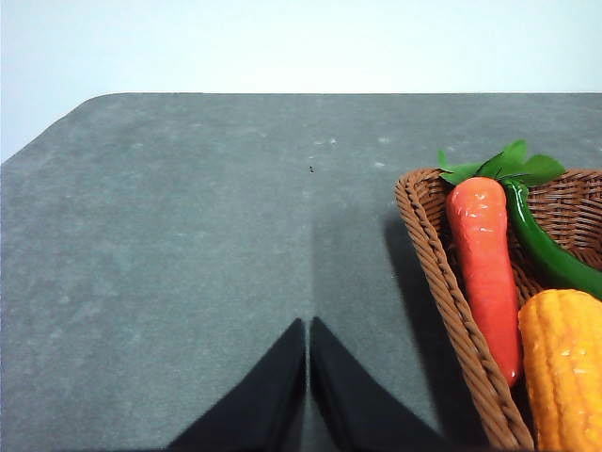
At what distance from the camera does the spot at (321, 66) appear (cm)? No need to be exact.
70 centimetres.
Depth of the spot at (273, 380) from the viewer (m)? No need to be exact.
0.09 metres.
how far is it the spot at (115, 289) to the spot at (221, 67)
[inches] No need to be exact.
19 inches.
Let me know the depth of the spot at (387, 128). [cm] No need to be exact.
59 centimetres.
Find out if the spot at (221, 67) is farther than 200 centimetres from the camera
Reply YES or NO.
NO.
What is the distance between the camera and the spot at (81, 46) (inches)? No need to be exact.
26 inches.
